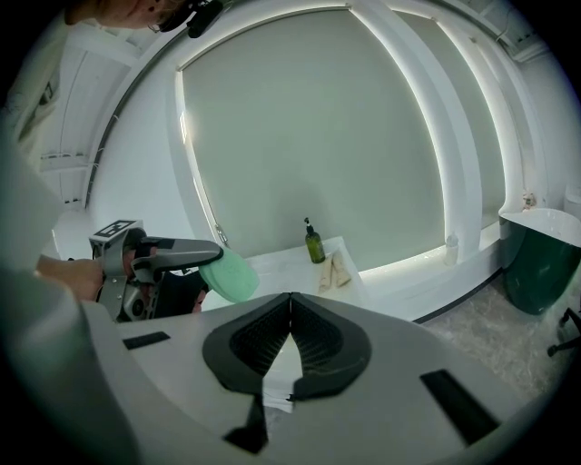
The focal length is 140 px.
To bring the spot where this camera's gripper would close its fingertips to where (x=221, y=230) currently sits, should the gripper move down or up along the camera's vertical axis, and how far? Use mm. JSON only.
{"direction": "up", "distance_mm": 51}

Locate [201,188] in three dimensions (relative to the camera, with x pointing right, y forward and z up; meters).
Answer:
(-0.617, 0.835, 0.287)

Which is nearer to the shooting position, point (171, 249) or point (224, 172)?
point (171, 249)

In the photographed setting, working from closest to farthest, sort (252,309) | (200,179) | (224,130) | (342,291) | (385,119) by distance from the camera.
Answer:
(252,309), (342,291), (385,119), (224,130), (200,179)

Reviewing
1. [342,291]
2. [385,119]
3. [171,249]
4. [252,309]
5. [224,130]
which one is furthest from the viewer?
[224,130]

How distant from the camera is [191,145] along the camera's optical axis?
76.4 centimetres

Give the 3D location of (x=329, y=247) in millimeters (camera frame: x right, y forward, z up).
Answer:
(159, 560, -74)

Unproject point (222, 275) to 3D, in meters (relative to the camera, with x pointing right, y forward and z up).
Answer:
(-0.082, 0.151, -0.055)

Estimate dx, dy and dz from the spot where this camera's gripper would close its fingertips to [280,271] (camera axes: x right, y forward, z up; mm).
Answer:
(-39, 457, -121)

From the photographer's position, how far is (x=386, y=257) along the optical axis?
30.59 inches

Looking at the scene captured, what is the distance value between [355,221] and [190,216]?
983mm

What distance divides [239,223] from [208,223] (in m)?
0.22

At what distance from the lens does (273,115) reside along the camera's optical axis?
2.132 ft

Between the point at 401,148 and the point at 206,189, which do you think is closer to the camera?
the point at 401,148

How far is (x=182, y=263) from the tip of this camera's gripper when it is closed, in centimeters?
11.8

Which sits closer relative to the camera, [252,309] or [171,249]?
[252,309]

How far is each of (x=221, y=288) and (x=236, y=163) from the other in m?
0.82

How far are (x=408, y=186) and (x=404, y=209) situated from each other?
13.7 cm

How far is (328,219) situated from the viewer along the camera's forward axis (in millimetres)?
774

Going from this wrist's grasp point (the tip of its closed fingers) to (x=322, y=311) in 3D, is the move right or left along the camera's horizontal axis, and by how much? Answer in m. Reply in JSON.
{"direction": "right", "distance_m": 0.026}

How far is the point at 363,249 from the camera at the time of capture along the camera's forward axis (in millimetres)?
789

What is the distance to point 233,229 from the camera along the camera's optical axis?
89.7 cm

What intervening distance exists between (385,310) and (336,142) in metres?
1.01

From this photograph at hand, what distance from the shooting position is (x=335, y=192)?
0.73 m

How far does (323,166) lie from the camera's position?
0.70m

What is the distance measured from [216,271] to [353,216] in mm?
755

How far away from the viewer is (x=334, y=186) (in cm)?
71.7
